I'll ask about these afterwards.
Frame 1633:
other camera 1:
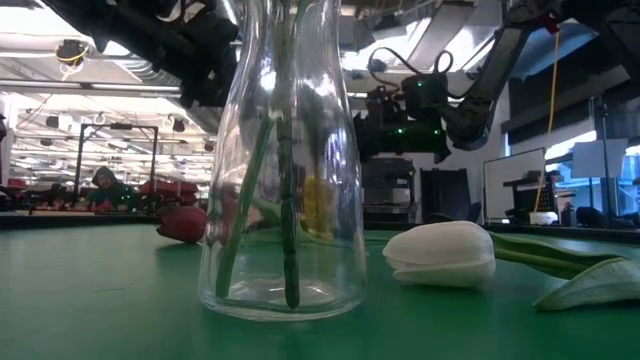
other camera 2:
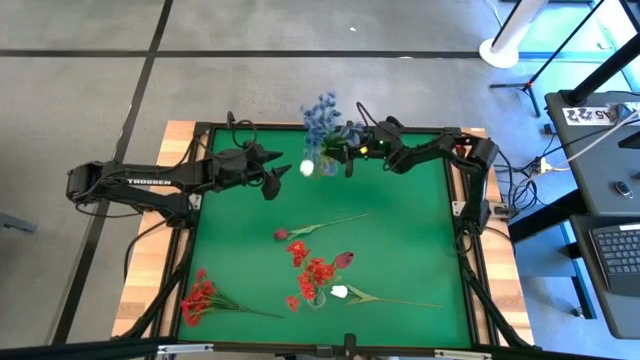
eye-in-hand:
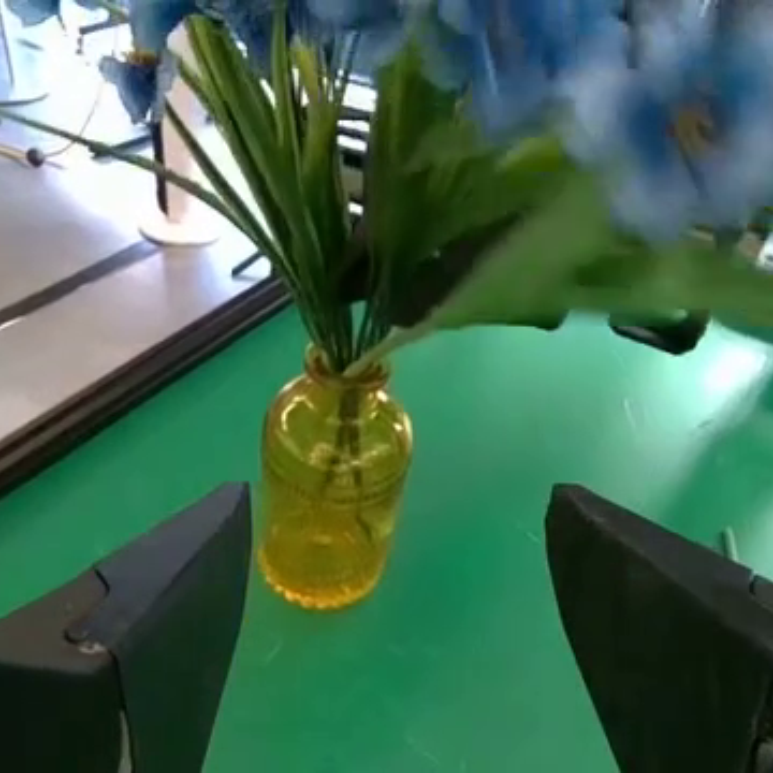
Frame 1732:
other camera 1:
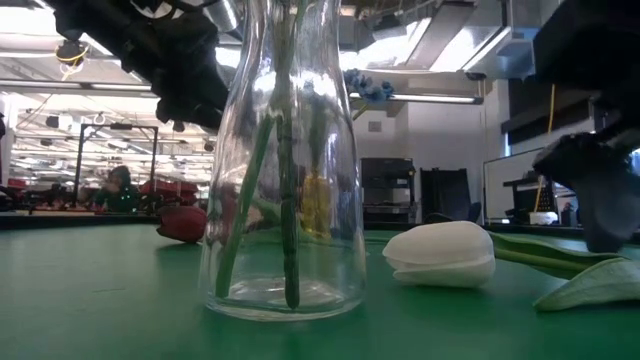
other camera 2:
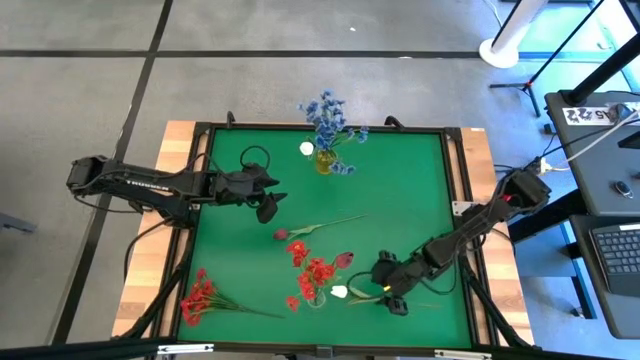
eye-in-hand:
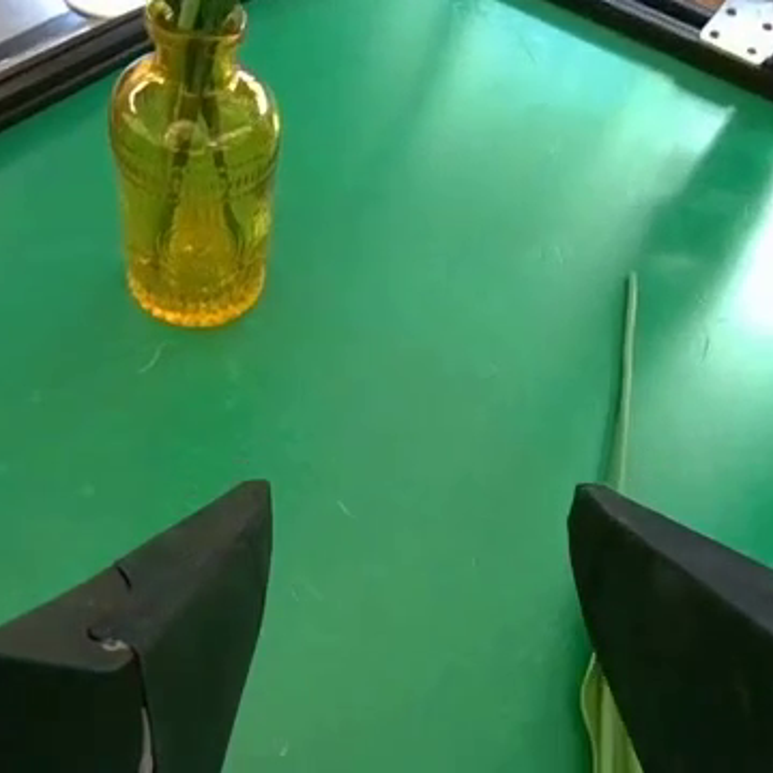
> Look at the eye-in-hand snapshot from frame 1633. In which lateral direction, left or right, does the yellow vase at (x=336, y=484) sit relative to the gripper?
left
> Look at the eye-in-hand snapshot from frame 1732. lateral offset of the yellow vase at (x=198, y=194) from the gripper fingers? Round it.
6 cm to the left
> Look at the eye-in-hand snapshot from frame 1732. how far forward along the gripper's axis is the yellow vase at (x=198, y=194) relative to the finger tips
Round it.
around 18 cm
